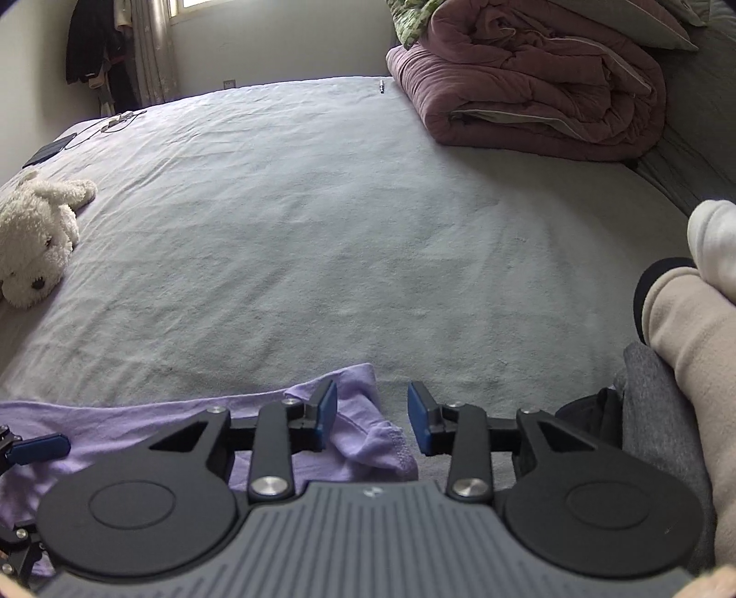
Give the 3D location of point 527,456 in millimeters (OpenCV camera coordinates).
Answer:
(37, 36, 69)

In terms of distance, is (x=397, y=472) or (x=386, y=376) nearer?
(x=397, y=472)

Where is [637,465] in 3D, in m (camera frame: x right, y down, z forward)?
(0.057, 0.034, 0.050)

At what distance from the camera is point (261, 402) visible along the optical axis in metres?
0.204

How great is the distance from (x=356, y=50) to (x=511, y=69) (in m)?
1.671

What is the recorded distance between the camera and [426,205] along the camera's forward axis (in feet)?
1.174

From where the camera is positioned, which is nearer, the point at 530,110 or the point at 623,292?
the point at 623,292

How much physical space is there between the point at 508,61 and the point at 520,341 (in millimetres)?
481

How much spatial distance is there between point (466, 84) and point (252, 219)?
1.272 feet

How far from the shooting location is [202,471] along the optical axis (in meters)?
0.056

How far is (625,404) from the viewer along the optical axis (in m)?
0.131

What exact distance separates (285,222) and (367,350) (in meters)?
0.180

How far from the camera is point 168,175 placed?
449 mm

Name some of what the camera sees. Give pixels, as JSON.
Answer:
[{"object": "whole plush dog", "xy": [36, 244]}, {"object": "dark clothing", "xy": [97, 46]}]

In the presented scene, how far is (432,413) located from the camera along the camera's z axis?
0.102 m

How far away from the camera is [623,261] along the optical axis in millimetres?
295

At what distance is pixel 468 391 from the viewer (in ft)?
0.681

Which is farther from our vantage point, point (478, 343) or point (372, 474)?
point (478, 343)
